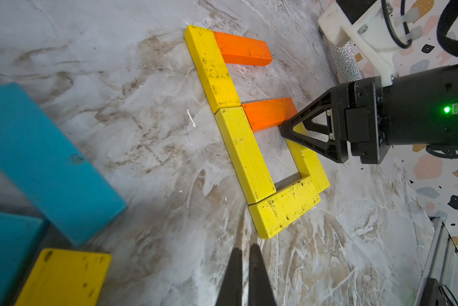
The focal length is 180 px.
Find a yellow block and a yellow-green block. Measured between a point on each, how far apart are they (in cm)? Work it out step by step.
Yellow block: pixel (212, 69), depth ≈ 18.6 cm
Yellow-green block: pixel (250, 167), depth ≈ 17.2 cm
Gap across the image ≈ 9.9 cm
Depth gap = 18.6 − 17.2 = 1.4 cm
Total distance = √(gap across the image² + depth gap²) = √(9.9² + 1.4²) = 10.0 cm
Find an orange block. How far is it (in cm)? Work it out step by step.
Position in the image: (241, 49)
Edge pixels: (239, 64), (244, 37)
Size in pixels = √((244 − 239)² + (64 − 37)²) = 27 px
Physical size ≈ 3.5 cm
Distance = focal length × physical size ÷ size in pixels = 180 × 3.5 ÷ 27 = 23.3 cm
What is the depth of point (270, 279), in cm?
16.2
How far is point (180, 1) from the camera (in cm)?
21.4
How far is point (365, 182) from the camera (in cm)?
31.6
